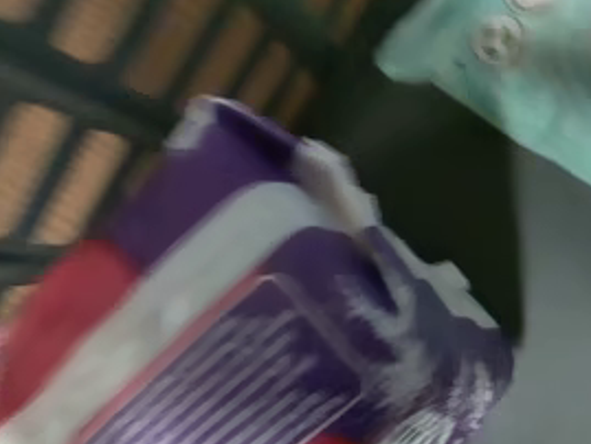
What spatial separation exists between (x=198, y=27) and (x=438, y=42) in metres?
0.082

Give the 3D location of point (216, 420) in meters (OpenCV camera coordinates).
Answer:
(-0.011, 0.027, 0.097)

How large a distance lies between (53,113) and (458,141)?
0.130m

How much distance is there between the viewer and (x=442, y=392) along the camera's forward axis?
0.112 metres

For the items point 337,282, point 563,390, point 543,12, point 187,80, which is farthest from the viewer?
point 563,390

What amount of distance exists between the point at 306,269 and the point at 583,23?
0.384 ft

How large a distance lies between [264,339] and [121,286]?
22 mm

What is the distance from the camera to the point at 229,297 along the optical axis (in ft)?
0.316

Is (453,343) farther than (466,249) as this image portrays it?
No

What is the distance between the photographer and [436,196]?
0.713 feet

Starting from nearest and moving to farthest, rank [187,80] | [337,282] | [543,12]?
[337,282] < [187,80] < [543,12]

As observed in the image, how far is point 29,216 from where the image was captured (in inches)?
4.99

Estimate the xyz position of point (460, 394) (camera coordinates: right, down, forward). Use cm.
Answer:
(2.6, 2.8, 12.2)

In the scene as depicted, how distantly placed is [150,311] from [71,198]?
1.89 inches

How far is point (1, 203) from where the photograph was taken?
117mm

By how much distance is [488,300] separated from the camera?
21.3 cm

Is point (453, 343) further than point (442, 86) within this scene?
No

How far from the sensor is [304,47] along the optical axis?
19.1 cm

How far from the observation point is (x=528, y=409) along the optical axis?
209 mm

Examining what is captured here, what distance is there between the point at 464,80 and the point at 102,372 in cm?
13.9

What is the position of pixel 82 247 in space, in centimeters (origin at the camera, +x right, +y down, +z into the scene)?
(-3.2, 0.4, 10.4)

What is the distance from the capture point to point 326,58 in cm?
20.8

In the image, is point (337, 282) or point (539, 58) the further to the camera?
point (539, 58)
